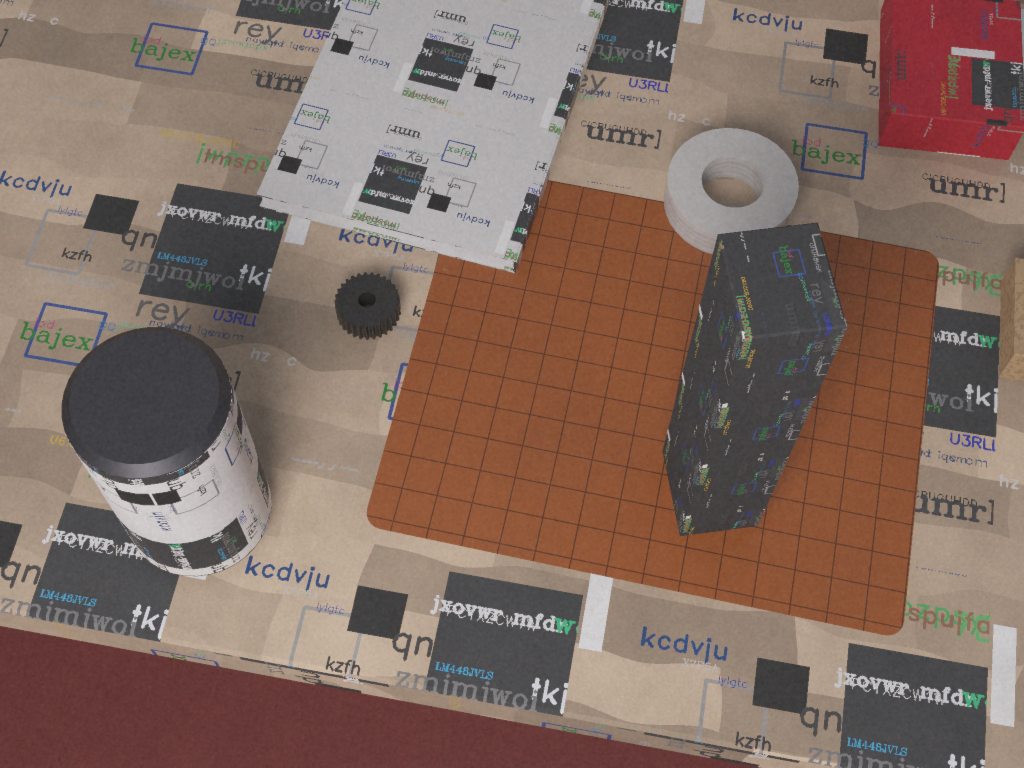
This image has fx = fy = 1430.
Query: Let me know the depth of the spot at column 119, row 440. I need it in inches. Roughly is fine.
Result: 22 inches
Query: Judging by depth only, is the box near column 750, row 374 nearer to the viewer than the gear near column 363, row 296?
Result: yep
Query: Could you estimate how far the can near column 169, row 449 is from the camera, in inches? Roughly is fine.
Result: 22 inches
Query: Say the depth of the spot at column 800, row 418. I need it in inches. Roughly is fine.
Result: 22 inches
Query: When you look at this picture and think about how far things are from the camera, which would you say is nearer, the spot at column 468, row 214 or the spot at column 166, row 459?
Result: the spot at column 166, row 459
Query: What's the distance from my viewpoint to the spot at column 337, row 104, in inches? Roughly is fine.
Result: 30 inches
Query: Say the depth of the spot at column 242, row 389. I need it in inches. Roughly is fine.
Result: 27 inches
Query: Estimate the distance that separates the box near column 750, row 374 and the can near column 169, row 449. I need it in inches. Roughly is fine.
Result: 9 inches
